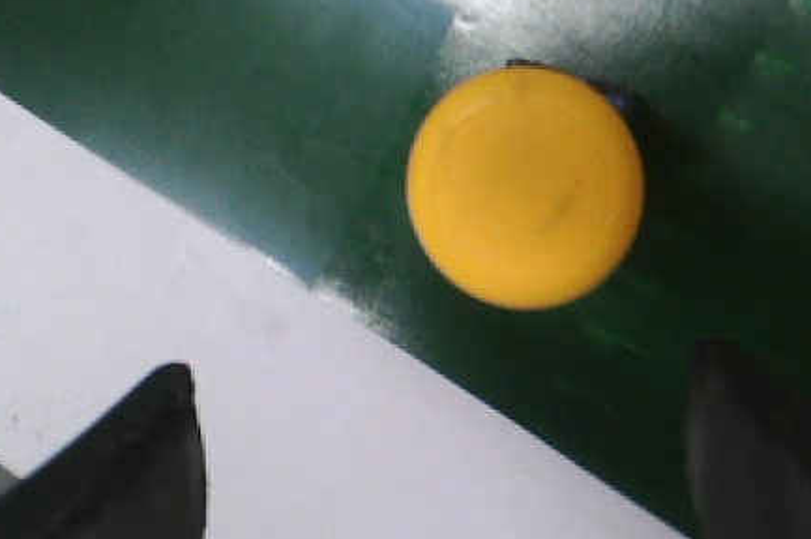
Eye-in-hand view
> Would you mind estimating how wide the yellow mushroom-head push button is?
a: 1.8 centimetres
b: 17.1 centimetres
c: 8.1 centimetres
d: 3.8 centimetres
d: 3.8 centimetres
